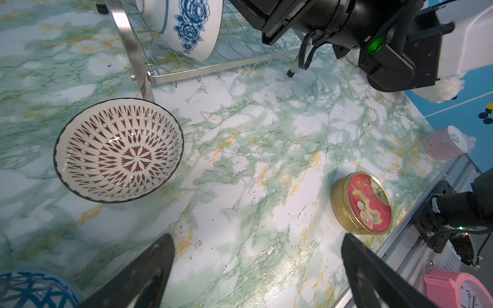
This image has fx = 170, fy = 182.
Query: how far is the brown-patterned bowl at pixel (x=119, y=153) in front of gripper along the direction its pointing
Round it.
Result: 13 cm.
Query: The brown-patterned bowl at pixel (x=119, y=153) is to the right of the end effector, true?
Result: No.
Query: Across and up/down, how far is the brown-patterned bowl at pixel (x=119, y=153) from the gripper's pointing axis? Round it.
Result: 17 cm to the left, 2 cm down.
